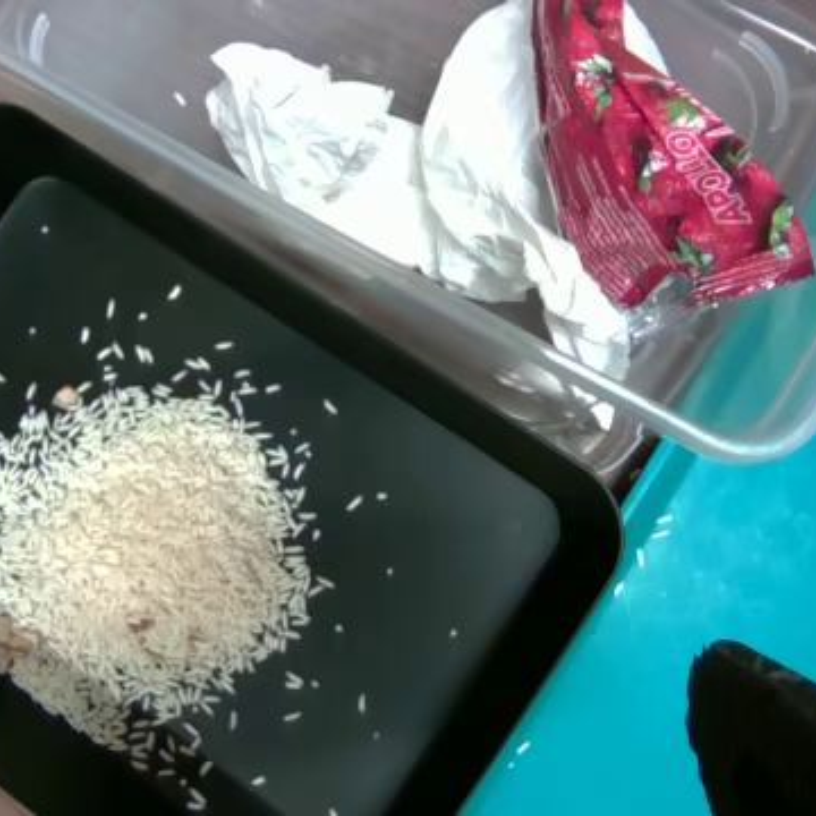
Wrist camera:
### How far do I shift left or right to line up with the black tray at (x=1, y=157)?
12.9 cm left.

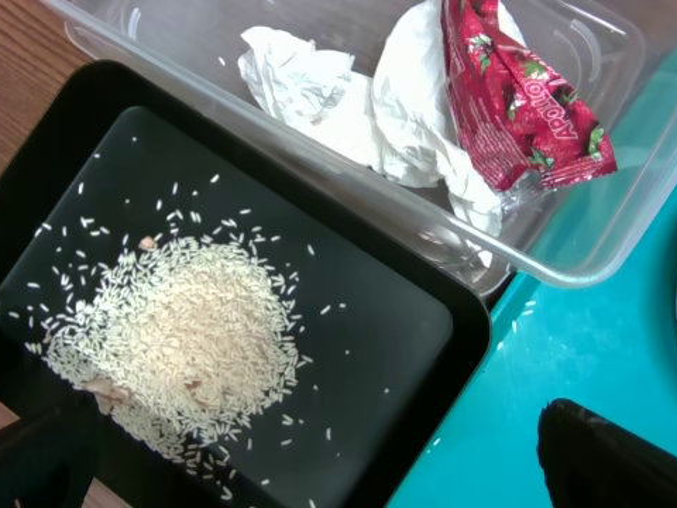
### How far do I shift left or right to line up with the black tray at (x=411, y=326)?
5.1 cm right.

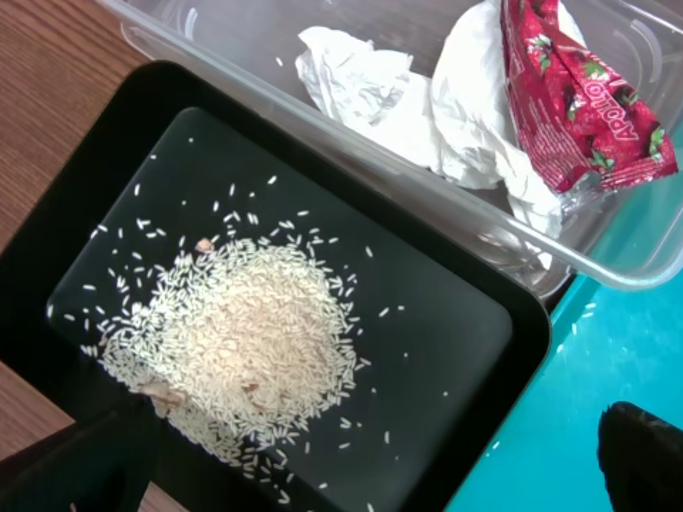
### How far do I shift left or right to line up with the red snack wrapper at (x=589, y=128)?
9.5 cm right.

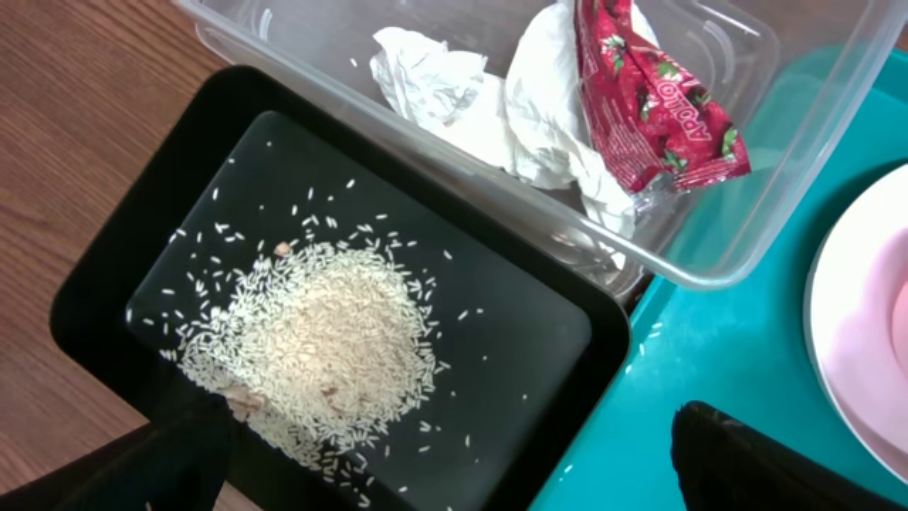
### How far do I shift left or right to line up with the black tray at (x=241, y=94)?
12.8 cm left.

